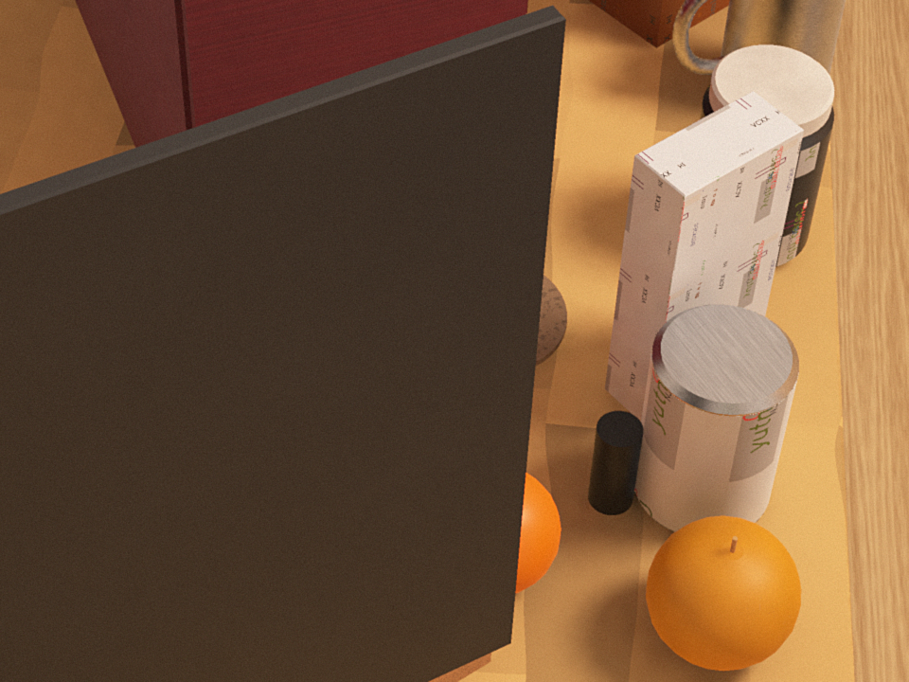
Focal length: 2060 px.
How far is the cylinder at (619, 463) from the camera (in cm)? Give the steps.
Actual span: about 2.4 cm
Edge pixels: (592, 459), (637, 466)
Apparent span = sqrt((637 - 592)^2 + (466 - 459)^2) = 46 px
Depth = focal length * actual span / apparent span = 2060 * 2.4 / 46 = 107.5 cm
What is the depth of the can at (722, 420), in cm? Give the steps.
Actual span: about 7.1 cm
Edge pixels: (643, 409), (784, 430)
Apparent span = sqrt((784 - 643)^2 + (430 - 409)^2) = 143 px
Depth = focal length * actual span / apparent span = 2060 * 7.1 / 143 = 102.3 cm
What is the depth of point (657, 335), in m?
1.042
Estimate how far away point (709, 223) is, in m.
1.039
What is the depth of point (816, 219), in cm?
125.5
